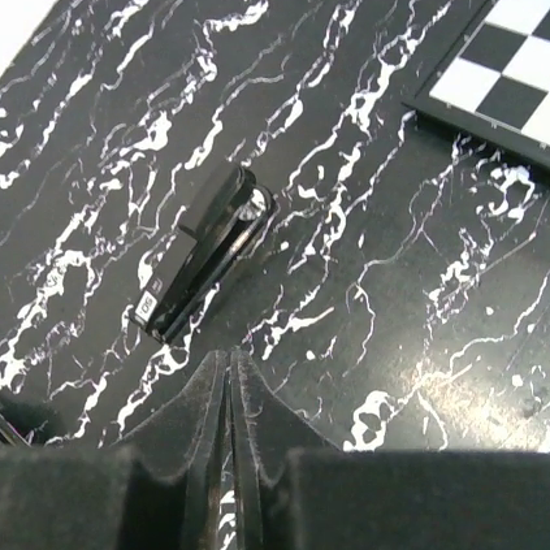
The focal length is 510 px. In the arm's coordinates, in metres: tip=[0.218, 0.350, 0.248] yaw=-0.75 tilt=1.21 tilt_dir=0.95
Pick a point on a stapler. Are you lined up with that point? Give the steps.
Stapler: pixel (208, 251)
Where the gripper would land if lowered vertically: (338, 427)
Gap right in the picture ≈ -0.087 m
Gap up in the picture ≈ 0.131 m
Picture right, in the arm's axes = (cos(yaw), sin(yaw)) = (cos(-0.75), sin(-0.75)) = (0.732, -0.682)
Picture up, in the arm's axes = (-sin(yaw), cos(yaw)) = (0.682, 0.732)
Move = gap right × picture right + gap up × picture up = -0.087 × (0.732, -0.682) + 0.131 × (0.682, 0.732) = (0.026, 0.155) m
Target = tip + move = (0.218, 0.350) + (0.026, 0.155) = (0.244, 0.505) m
Length of the move = √(0.026² + 0.155²) = 0.157 m
Lined up (within 0.02 m)? 0.157 ≥ 0.02, so no
